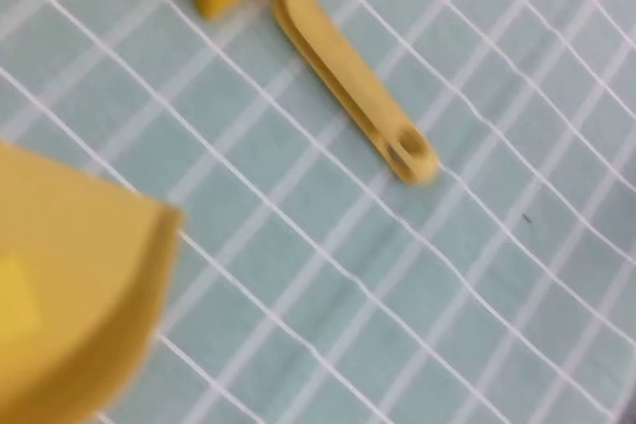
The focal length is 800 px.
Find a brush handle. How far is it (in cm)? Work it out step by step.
Location: (310, 29)
Edge pixels: (329, 88), (364, 62)
Apparent span = √((364 − 329)² + (88 − 62)²) = 44 px
Actual span ≈ 2.3 cm
Depth = focal length × actual span ÷ apparent span = 800 × 2.3 ÷ 44 = 41.8 cm
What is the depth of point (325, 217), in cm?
43.0
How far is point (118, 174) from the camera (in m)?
0.395
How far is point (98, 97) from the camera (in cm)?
40.1
